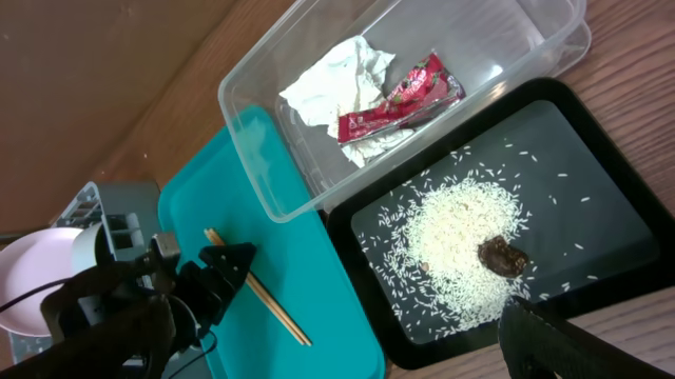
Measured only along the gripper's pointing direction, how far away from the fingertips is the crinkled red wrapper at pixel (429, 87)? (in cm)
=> About 29.1 cm.
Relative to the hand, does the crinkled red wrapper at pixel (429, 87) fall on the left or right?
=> The crinkled red wrapper at pixel (429, 87)? right.
